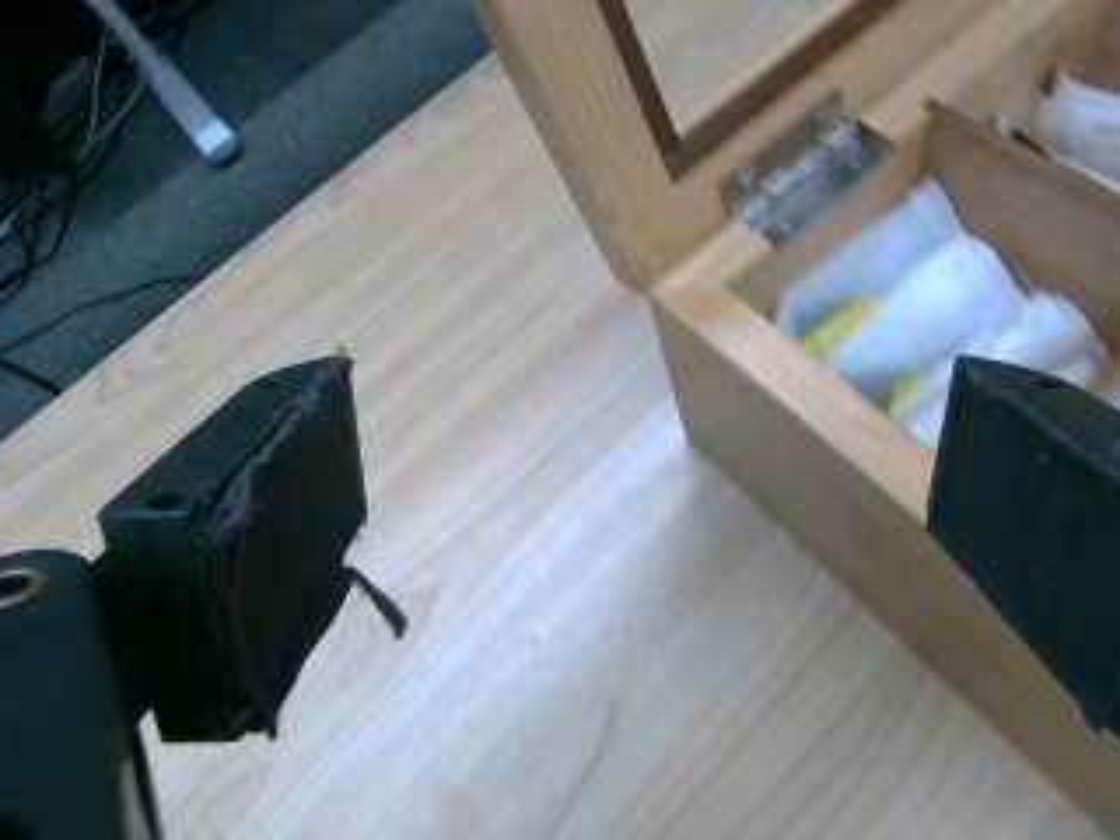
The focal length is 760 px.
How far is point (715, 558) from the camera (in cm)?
21.3
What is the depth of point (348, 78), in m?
1.48
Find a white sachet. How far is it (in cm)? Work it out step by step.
Pixel: (957, 295)
Edges: (898, 288), (944, 358)
Span in pixels = sqrt((944 - 898)^2 + (358 - 288)^2) = 84 px
True span ≈ 2.0 cm
Distance from the camera = focal length * true span / span in pixels = 760 * 2.0 / 84 = 18.1 cm
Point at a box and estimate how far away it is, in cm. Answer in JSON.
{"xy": [925, 64], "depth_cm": 18.1}
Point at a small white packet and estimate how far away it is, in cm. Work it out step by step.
Pixel: (859, 271)
Edges: (847, 242), (884, 289)
Span in pixels = sqrt((884 - 847)^2 + (289 - 242)^2) = 60 px
True span ≈ 1.5 cm
Distance from the camera = focal length * true span / span in pixels = 760 * 1.5 / 60 = 19.0 cm
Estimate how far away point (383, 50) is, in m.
1.50
